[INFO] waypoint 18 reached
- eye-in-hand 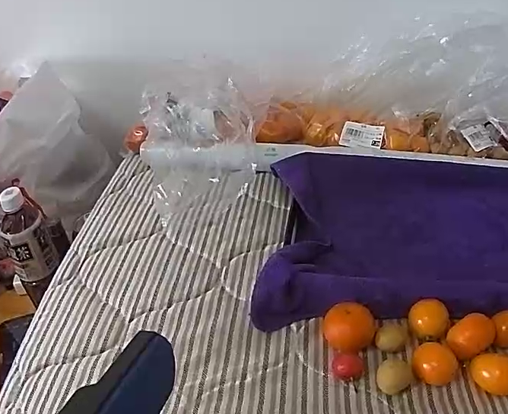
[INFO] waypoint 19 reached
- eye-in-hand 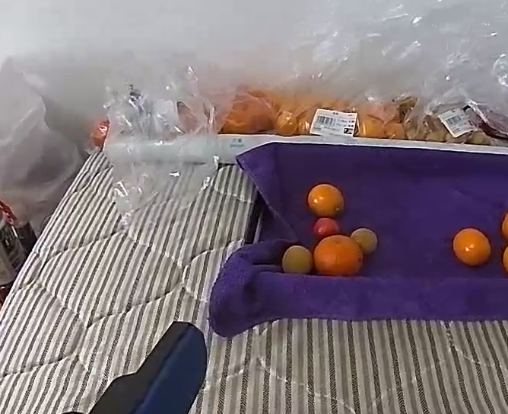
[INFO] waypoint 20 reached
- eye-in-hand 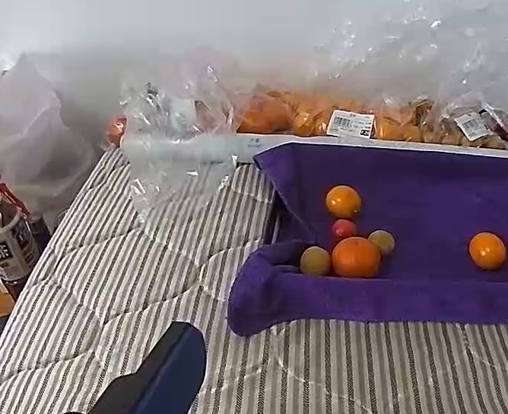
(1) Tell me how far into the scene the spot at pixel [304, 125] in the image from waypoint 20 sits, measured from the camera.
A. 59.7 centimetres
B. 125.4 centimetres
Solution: A
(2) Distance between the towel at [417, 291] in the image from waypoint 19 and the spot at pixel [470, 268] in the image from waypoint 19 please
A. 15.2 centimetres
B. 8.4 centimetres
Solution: B
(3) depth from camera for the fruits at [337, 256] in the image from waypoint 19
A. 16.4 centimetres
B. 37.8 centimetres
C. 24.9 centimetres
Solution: B
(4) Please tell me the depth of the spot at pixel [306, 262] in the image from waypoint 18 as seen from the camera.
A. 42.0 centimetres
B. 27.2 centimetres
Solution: A
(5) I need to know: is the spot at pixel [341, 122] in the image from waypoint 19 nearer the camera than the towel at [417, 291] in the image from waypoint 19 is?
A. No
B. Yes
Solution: A
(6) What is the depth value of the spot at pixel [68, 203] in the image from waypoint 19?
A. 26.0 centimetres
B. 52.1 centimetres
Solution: B
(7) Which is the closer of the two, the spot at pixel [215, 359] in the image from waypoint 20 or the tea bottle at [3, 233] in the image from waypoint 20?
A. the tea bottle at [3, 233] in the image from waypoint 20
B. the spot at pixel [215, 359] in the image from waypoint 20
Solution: B
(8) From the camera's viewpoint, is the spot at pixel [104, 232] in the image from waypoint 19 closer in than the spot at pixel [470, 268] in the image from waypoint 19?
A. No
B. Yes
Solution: A
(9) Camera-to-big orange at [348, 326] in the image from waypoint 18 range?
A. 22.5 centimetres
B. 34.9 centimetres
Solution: B
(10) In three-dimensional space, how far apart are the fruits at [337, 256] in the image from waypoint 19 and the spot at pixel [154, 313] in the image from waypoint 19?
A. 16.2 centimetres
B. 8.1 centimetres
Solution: A
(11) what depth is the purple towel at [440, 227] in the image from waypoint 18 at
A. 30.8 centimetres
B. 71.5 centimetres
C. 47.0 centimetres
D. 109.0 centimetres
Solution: C
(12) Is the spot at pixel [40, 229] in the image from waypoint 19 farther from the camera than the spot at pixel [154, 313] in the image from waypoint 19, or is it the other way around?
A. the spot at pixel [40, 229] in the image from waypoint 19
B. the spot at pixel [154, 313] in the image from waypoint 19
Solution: A
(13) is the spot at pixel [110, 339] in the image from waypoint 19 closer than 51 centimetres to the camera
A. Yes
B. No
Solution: A
